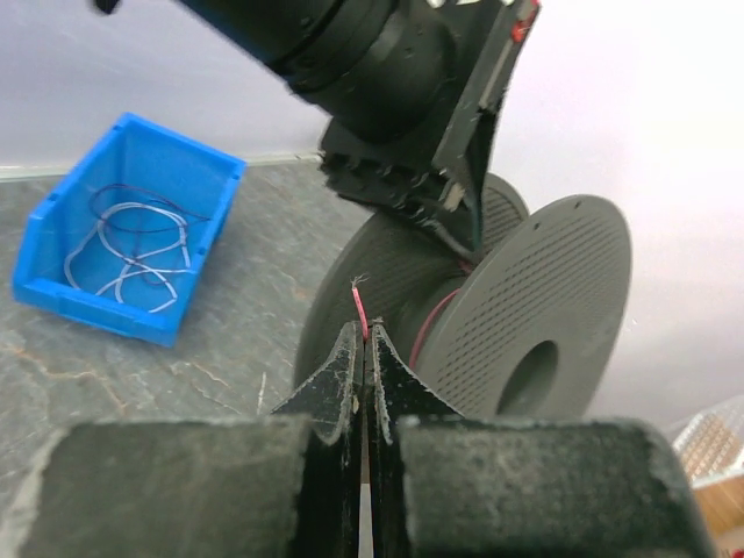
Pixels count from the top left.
the blue plastic bin est. width = 15.5cm
distance camera to the blue plastic bin = 56.6cm
